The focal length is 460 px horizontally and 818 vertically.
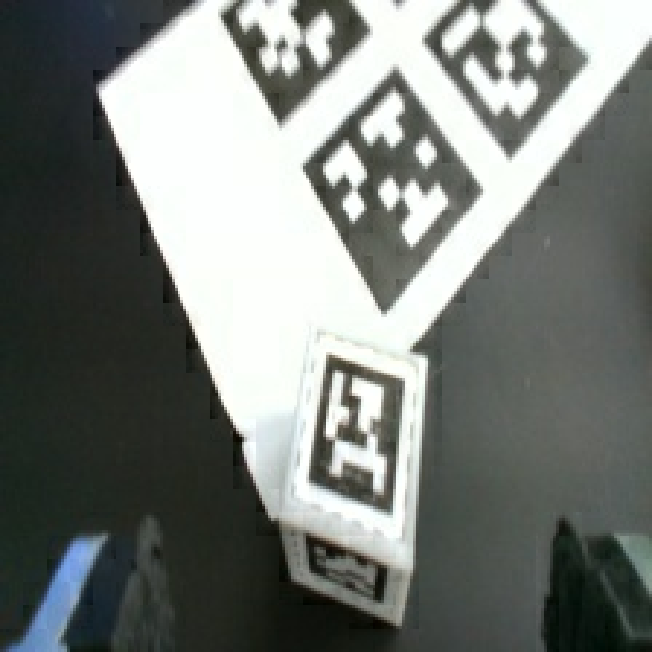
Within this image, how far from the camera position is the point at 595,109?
0.581 ft

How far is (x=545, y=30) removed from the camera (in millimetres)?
190

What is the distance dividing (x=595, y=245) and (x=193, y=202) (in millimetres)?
143

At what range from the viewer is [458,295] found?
0.15m

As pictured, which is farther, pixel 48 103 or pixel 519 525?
pixel 48 103

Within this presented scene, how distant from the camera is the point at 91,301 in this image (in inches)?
6.32

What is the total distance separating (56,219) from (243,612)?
112mm

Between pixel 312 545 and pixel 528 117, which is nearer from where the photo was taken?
pixel 312 545

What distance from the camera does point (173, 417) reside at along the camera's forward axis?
0.15 meters

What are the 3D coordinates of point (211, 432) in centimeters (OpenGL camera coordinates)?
(-3.7, -2.0, -14.4)

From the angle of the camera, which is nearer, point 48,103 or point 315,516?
point 315,516

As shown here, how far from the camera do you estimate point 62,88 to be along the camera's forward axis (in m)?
0.19

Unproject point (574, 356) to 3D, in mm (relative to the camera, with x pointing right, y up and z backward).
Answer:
(77, -6, -146)

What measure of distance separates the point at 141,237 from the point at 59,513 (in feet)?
0.19

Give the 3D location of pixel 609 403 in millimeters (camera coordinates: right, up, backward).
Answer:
(85, -14, -141)

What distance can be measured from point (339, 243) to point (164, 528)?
0.08 meters

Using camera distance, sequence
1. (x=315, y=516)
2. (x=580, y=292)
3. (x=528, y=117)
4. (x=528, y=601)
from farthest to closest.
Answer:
(x=528, y=117), (x=580, y=292), (x=528, y=601), (x=315, y=516)

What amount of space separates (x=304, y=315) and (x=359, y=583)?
0.06 metres

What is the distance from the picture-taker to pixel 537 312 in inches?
5.97

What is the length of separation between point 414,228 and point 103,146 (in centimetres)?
12.2

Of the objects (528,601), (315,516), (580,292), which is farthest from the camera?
(580,292)

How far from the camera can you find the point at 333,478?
10.7 centimetres

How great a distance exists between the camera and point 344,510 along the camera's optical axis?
10.4 centimetres
